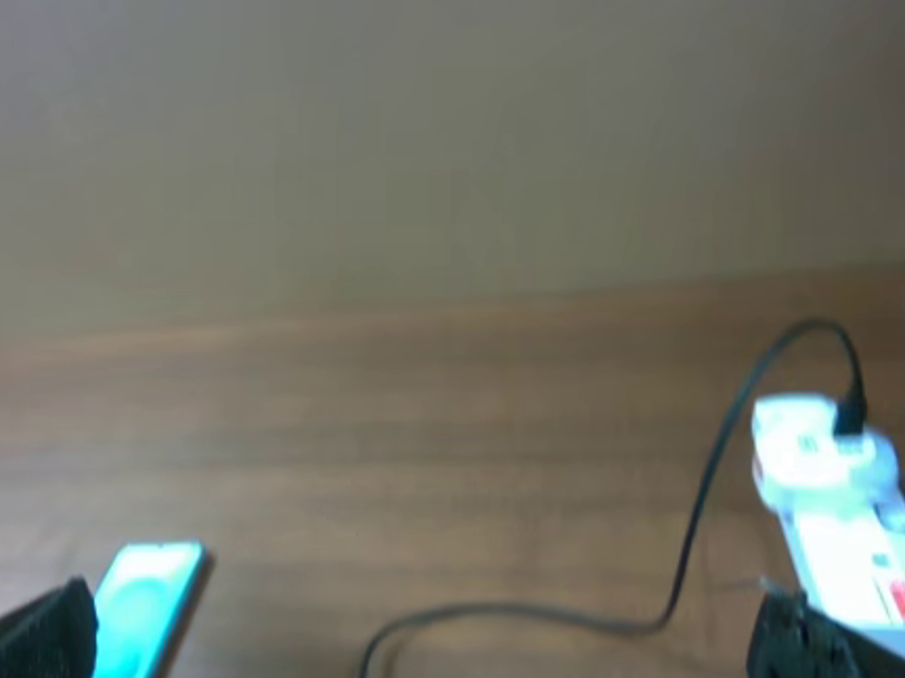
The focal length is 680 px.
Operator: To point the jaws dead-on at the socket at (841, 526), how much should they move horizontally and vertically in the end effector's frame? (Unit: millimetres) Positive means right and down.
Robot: [+229, +160]
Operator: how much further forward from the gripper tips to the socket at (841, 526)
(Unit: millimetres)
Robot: 235
